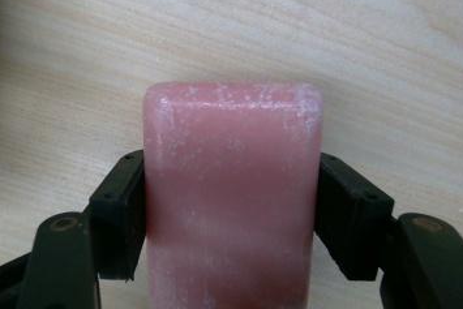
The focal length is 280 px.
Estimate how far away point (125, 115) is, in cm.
11.0
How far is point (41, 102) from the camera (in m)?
0.112
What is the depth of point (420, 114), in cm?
10.4
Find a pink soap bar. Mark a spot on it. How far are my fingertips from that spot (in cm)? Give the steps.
Where the fingertips would meet: at (225, 168), depth ≈ 11.2 cm
Pink soap bar: at (232, 132), depth ≈ 6.9 cm
Ahead = object depth − fingertip depth = 6.9 − 11.2 = -4.3 cm
Right of the fingertips ≈ -0.2 cm
Down from the fingertips ≈ -1.1 cm
Total distance = √(ahead² + right² + down²) = √((-4.3)² + (-0.2)² + (-1.1)²) = 4.4 cm
